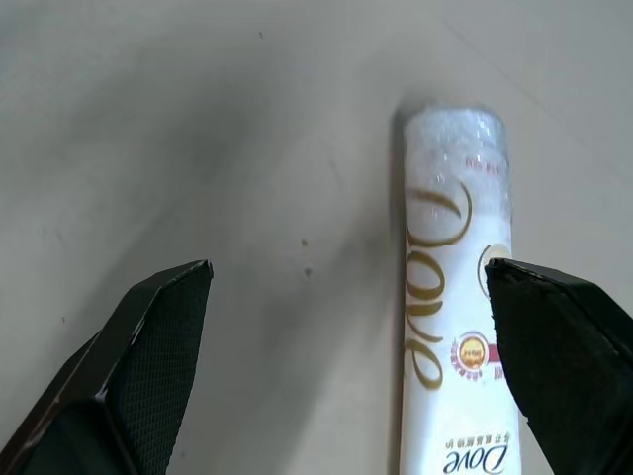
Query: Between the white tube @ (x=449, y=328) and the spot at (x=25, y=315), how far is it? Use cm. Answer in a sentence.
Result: Going straight from the spot at (x=25, y=315) to the white tube @ (x=449, y=328) covers 13.3 cm.
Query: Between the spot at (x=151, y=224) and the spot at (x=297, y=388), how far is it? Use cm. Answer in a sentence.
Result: Going straight from the spot at (x=297, y=388) to the spot at (x=151, y=224) covers 7.1 cm.
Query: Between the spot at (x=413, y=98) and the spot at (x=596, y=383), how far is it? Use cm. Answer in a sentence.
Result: Going straight from the spot at (x=596, y=383) to the spot at (x=413, y=98) covers 14.7 cm.
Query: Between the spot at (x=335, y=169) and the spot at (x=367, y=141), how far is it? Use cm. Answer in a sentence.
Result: Going straight from the spot at (x=367, y=141) to the spot at (x=335, y=169) covers 2.2 cm.
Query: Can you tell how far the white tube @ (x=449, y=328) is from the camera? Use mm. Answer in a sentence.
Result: The distance between the lens and the white tube @ (x=449, y=328) is 142 mm.
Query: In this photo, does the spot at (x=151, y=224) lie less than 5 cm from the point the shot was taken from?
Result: No.
